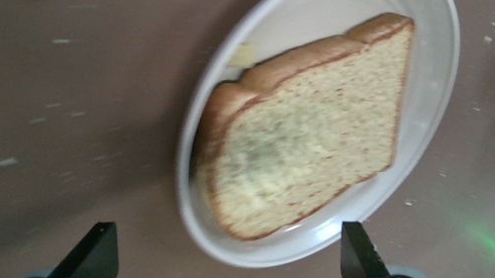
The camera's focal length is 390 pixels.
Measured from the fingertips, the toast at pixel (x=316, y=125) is 3.3 in away.
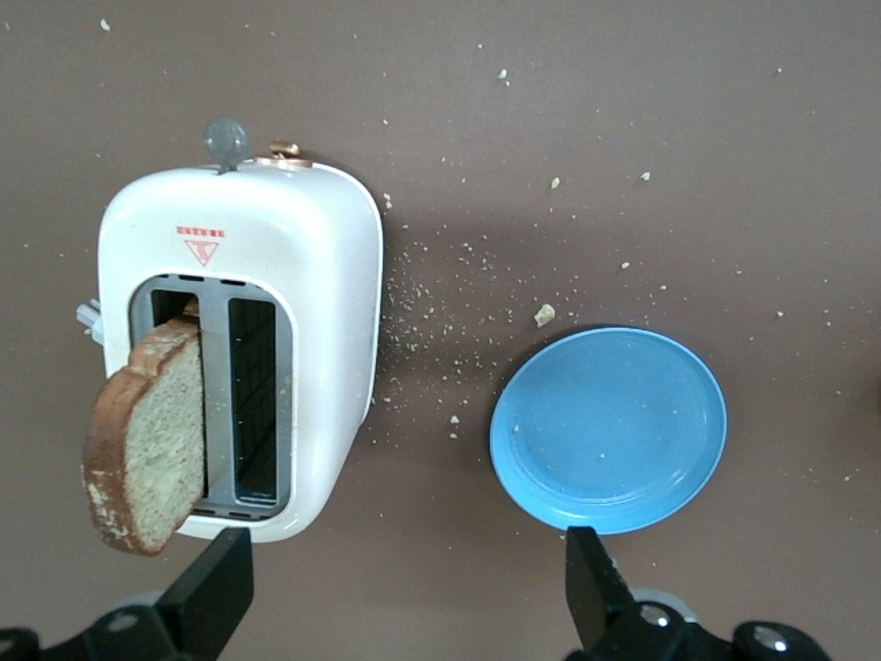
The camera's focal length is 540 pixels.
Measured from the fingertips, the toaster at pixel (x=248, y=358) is 7.2 in away.
